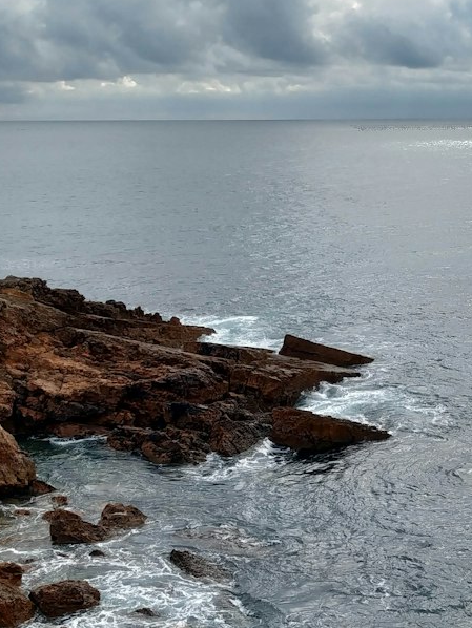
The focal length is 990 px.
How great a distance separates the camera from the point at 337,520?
118ft

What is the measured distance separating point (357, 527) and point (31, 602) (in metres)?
12.1

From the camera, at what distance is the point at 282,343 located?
5847cm

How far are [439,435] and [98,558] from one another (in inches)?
695

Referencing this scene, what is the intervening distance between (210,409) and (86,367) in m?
6.42

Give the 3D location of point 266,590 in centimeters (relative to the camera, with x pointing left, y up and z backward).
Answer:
(-95, -866, -3066)

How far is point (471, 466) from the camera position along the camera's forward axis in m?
39.7

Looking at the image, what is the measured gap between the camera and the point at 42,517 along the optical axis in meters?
35.6

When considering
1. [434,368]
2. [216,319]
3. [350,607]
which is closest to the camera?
[350,607]

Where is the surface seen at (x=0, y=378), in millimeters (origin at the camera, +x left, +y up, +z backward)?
(10483, -2967, -45620)

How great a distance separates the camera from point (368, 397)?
162 feet

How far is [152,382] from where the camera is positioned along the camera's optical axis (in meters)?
46.8

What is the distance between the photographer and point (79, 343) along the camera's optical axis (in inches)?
1937

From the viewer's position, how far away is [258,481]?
131 ft

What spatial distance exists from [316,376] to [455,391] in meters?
7.19

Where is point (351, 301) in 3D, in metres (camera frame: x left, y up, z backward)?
(-8.69, 0.84, -73.99)

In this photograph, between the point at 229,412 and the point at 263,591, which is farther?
the point at 229,412

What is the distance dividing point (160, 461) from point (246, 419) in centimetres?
524

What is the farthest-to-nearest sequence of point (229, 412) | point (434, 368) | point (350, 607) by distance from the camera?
point (434, 368), point (229, 412), point (350, 607)

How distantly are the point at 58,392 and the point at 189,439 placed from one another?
671 centimetres

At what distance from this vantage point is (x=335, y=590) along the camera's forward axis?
30616 mm

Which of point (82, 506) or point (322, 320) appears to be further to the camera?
point (322, 320)

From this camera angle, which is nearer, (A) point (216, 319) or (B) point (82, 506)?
(B) point (82, 506)
